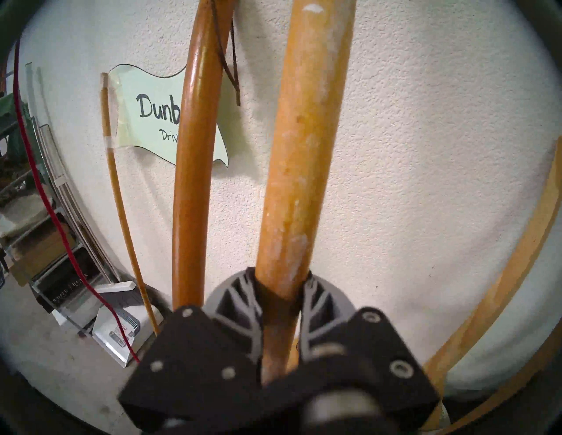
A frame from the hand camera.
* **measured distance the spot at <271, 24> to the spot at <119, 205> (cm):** 36.9
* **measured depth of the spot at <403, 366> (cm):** 5.1
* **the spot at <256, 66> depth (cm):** 20.3
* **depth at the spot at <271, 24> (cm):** 17.5
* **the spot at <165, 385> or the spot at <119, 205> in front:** spot at <165, 385>
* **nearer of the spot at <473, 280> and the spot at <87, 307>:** spot at <473, 280>
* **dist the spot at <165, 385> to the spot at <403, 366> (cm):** 6.3
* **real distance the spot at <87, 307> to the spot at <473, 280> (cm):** 129.5
